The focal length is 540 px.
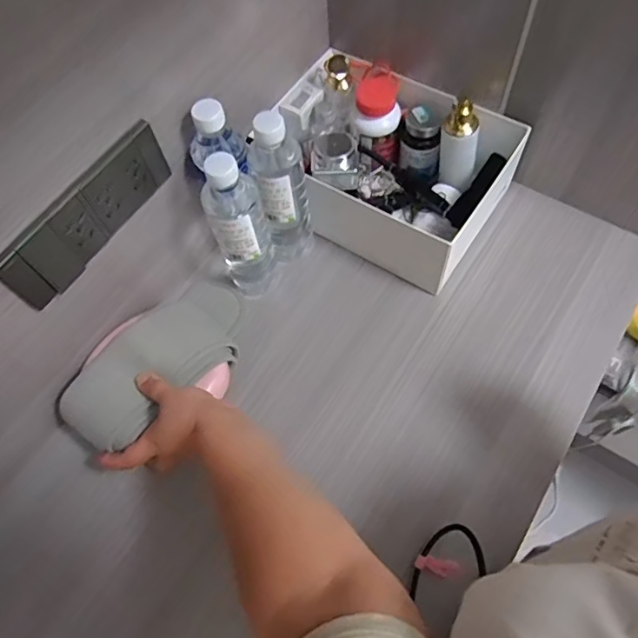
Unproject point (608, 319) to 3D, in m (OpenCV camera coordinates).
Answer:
(0.347, 0.001, 0.645)

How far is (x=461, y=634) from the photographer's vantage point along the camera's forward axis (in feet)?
0.929

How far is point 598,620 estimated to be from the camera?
24.7cm

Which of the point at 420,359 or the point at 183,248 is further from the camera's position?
the point at 183,248

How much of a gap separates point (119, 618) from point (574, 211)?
0.731m

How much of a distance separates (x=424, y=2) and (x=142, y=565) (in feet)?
2.325

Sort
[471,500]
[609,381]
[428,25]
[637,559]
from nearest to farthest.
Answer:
1. [637,559]
2. [471,500]
3. [428,25]
4. [609,381]

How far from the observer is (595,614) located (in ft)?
0.826

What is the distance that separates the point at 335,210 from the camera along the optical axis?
25.54 inches

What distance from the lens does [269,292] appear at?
27.95 inches

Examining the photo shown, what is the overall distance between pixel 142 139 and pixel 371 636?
0.468 meters

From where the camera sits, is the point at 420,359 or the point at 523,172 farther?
the point at 523,172

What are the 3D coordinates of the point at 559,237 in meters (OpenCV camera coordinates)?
(0.311, -0.105, 0.695)

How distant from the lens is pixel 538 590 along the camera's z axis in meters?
0.283

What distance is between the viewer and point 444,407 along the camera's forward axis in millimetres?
609

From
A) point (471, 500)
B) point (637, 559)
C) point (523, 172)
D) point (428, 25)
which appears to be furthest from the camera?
point (523, 172)

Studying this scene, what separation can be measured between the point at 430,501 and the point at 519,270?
29.2 cm

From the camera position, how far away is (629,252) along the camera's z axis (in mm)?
701

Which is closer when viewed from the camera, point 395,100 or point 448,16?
point 448,16

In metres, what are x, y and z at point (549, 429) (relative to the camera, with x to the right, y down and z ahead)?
(0.253, 0.121, 0.589)

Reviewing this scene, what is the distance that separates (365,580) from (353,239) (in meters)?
0.438

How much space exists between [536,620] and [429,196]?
0.524 metres

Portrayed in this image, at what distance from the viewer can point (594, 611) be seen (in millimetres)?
254
